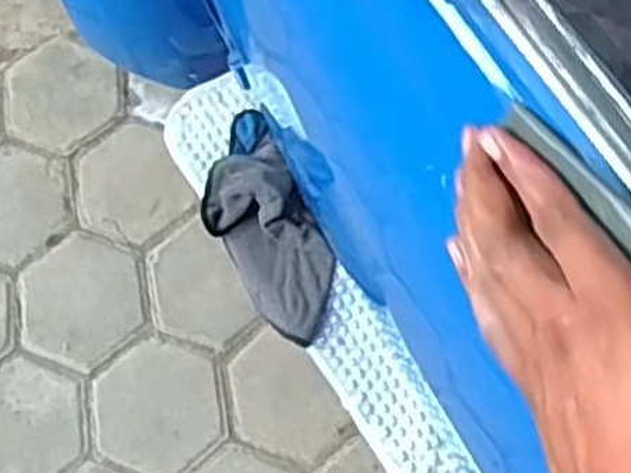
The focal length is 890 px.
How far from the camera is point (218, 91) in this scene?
119.5 cm

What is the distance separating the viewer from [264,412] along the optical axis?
1.277 m

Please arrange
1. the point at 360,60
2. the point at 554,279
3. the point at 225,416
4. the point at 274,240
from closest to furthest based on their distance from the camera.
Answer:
the point at 554,279
the point at 360,60
the point at 274,240
the point at 225,416

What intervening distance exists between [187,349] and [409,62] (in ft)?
2.875

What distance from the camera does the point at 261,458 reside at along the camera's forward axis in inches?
49.82

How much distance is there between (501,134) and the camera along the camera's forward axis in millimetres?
450

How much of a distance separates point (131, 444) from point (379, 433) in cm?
39.8

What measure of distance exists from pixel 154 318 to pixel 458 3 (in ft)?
3.075

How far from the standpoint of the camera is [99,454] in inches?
50.23

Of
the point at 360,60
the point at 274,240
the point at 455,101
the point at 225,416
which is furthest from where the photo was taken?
the point at 225,416

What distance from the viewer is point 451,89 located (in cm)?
49.6

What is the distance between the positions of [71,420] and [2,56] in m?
0.597

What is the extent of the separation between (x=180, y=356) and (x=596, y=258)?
0.969m

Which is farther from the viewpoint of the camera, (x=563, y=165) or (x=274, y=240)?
(x=274, y=240)

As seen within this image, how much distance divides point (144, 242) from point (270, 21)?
0.684 m

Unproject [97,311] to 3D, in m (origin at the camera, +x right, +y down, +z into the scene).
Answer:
(-0.331, 0.114, 1.333)

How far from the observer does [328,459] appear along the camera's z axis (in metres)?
1.254

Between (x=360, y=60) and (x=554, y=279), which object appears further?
(x=360, y=60)

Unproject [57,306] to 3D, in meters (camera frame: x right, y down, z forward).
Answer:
(-0.391, 0.106, 1.333)

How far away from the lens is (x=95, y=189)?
1376 mm

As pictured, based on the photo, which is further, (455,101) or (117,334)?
(117,334)

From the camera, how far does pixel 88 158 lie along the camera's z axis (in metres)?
1.381

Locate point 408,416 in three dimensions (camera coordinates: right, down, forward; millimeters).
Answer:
(111, 217, 1082)
